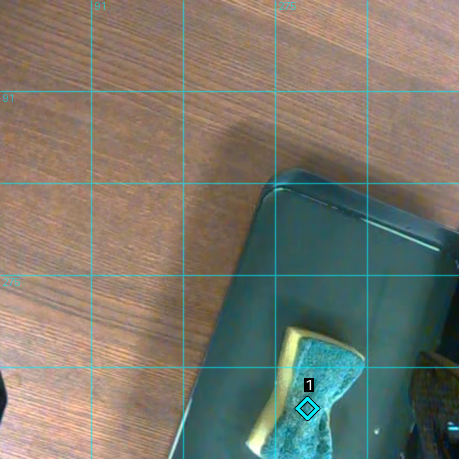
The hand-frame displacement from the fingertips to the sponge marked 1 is 6.8 centimetres to the right, 16.6 centimetres down and 13.3 centimetres forward.
